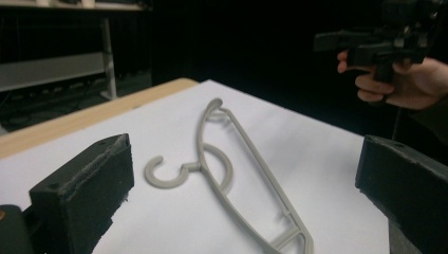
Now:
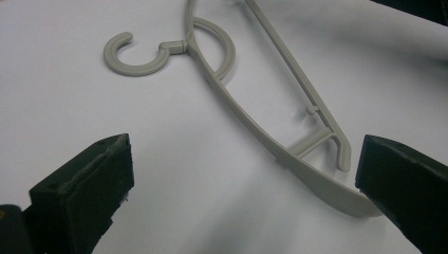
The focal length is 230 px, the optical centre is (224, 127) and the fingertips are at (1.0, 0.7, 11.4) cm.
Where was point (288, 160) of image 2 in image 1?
[271, 251]
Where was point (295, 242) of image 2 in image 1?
out of view
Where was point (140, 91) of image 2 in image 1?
[169, 200]
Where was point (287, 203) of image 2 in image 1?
out of view
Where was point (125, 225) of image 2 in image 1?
out of view
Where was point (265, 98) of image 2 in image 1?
[254, 204]
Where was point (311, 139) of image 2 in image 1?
[286, 235]
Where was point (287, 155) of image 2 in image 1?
[270, 247]
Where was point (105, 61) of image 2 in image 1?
[145, 177]
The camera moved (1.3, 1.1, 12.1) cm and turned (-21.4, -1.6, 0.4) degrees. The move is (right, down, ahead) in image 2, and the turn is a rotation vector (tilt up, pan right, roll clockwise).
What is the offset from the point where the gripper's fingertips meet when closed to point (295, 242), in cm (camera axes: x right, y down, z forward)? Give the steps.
Same point in image 1: out of view, so can't triangulate
Depth by eye ≈ 15.3 cm
Right of the camera = (x − centre x) × depth / focal length = (295 − 224) × 15.3 / 230 = 4.7 cm
Down from the camera = (y − centre y) × depth / focal length = (242 − 127) × 15.3 / 230 = 7.7 cm
From the fingertips = (right, down, depth) − fingertips = (4.7, 7.7, 15.3) − (1.0, 0.7, 11.4) = (3.7, 7.0, 3.9) cm
Is that point where the fingertips would close? no
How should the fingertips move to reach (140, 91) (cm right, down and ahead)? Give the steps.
Same point in image 1: (169, 200)
Lens distortion: small
Corrected for the turn = (169, 200) rotated by (21.4, 1.6, -0.4) degrees = (178, 112)
Disparity in x = 178 − 140 = 38 px
Pixels from centre = 178 − 224 = -46 px
Depth = (focal length × move right − pixels from centre × move ahead) / disparity = (230 × 1.3 − (-46) × 12.1) / 38 = (299 − (-556.6)) / 38 = 855.6 / 38 = 22.5 cm
Right of the camera = (x − centre x) × depth / focal length = (140 − 224) × 22.5 / 230 = -8.2 cm
Down from the camera = (y − centre y) × depth / focal length = (91 − 127) × 22.5 / 230 = -3.5 cm
From the fingertips = (right, down, depth) − fingertips = (-8.2, -3.5, 22.5) − (1.0, 0.7, 11.4) = (-9.2, -4.2, 11.1) cm
Is that point where the fingertips would close? no
